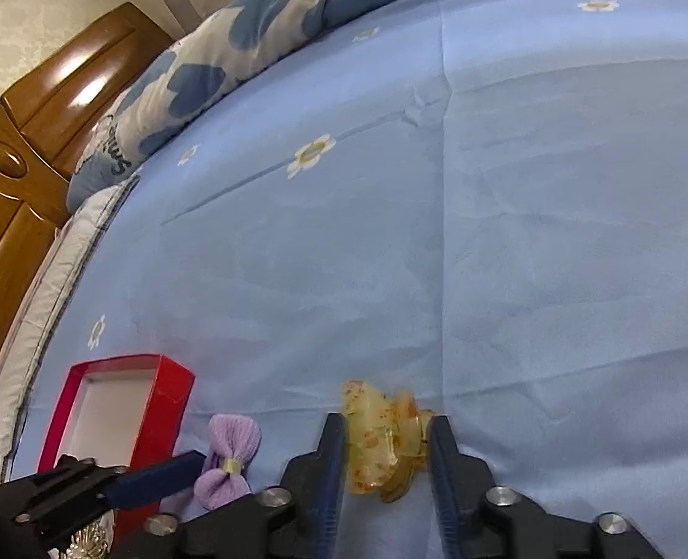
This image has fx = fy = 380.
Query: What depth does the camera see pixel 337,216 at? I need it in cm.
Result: 23.1 centimeters.
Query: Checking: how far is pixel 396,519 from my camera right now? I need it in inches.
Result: 4.4 inches.
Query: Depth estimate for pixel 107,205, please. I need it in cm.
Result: 67.8 centimeters.
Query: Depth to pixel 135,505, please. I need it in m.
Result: 0.140 meters.
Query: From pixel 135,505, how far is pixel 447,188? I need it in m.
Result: 0.228 meters.
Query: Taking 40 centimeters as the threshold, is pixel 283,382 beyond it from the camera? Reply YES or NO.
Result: NO.
